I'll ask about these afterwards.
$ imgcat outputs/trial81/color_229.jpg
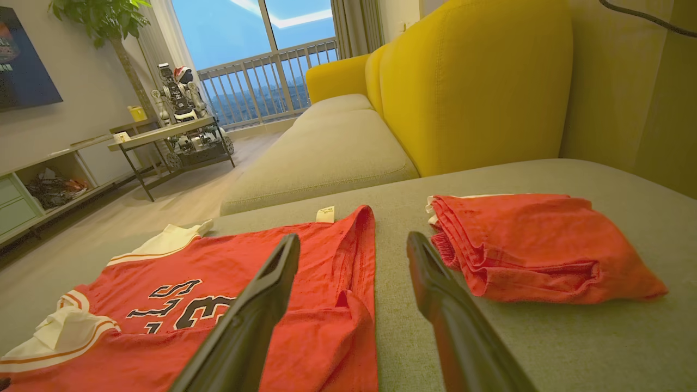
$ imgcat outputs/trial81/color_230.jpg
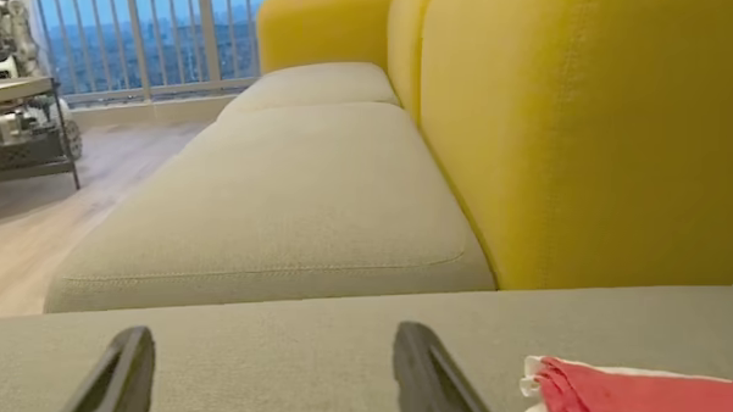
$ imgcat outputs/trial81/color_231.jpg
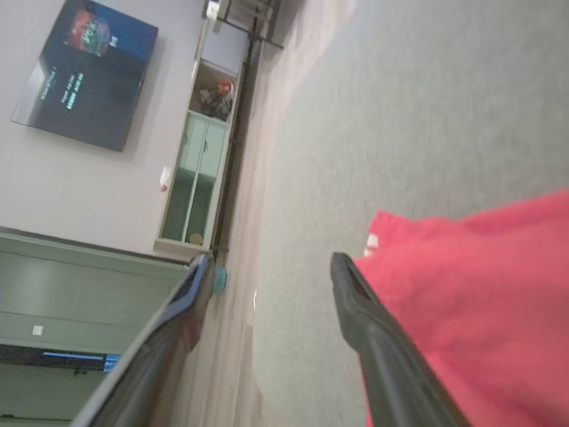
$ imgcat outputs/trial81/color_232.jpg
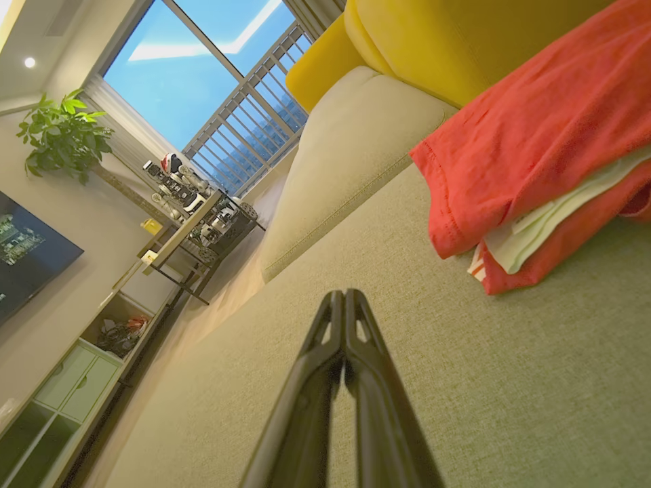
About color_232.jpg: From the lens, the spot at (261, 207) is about 362 cm away.
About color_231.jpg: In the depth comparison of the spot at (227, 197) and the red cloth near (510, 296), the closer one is the red cloth near (510, 296).
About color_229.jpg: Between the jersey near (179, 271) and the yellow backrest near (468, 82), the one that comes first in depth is the jersey.
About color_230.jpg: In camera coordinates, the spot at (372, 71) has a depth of 255 cm.
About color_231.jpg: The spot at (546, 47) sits 14 cm from the camera.
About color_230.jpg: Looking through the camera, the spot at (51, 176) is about 271 cm away.
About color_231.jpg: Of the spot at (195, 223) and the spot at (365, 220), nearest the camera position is the spot at (365, 220).
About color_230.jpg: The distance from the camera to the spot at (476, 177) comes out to 88 cm.
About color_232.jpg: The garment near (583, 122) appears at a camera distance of 16 cm.
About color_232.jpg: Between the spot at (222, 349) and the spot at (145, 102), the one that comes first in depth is the spot at (222, 349).
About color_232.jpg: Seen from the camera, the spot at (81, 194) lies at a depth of 324 cm.
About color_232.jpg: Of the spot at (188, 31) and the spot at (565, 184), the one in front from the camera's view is the spot at (565, 184).
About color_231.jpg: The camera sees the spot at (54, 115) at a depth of 210 cm.
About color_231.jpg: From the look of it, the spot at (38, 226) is 198 cm from the camera.
